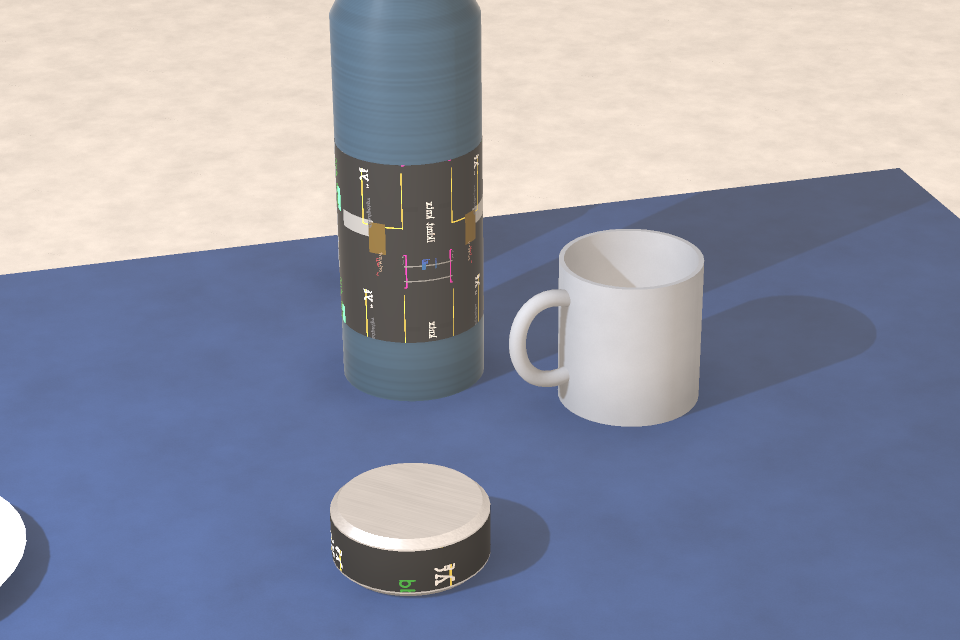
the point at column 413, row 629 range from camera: 3.5 ft
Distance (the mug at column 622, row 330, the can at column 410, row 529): 0.7 ft
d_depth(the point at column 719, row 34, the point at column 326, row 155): 1.7 ft
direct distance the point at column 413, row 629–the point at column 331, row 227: 6.8 ft
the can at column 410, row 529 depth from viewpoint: 3.6 ft
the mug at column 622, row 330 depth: 4.0 ft
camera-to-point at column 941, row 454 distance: 4.0 ft
